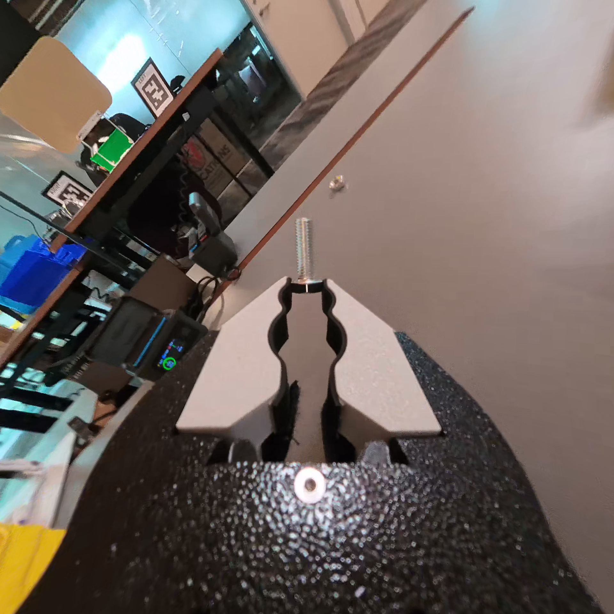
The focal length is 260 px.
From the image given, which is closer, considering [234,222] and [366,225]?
[366,225]

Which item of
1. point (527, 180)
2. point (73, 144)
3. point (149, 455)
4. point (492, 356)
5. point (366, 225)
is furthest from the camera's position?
point (73, 144)

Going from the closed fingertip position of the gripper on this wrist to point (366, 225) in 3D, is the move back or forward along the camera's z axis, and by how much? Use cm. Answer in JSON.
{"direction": "forward", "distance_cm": 8.9}

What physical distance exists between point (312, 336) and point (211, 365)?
5.21 inches

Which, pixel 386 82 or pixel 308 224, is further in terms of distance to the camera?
pixel 386 82

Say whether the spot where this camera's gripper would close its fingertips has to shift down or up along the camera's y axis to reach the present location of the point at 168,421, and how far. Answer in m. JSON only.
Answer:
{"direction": "down", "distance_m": 0.045}

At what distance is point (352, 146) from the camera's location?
1.117 feet

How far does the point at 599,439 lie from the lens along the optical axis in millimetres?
94

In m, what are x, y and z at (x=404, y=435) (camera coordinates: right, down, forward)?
(0.024, 0.031, 0.062)

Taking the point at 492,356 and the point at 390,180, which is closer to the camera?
the point at 492,356

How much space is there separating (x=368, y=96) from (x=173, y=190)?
1348 mm

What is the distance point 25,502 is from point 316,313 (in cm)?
51.8

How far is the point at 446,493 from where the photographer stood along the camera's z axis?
0.159 ft

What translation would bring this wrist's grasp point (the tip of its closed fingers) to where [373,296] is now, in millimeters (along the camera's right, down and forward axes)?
(49, 9, 40)

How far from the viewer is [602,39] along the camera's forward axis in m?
0.187

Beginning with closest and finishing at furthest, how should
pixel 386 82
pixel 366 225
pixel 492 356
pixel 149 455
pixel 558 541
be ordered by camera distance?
pixel 149 455 < pixel 558 541 < pixel 492 356 < pixel 366 225 < pixel 386 82

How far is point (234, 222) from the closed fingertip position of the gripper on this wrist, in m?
0.374

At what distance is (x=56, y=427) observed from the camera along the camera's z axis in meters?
0.485

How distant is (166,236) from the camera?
1734 mm

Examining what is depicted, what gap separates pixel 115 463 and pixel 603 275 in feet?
0.633

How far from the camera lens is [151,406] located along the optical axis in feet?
0.221

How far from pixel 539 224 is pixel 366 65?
3.496m

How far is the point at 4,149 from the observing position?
243.6 centimetres

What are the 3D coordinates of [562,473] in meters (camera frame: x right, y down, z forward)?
(0.094, 0.061, 0.095)

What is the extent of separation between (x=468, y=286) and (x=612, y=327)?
0.059m

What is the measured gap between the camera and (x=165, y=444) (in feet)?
0.195

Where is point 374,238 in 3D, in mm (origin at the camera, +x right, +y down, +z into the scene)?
(59, -59, 223)
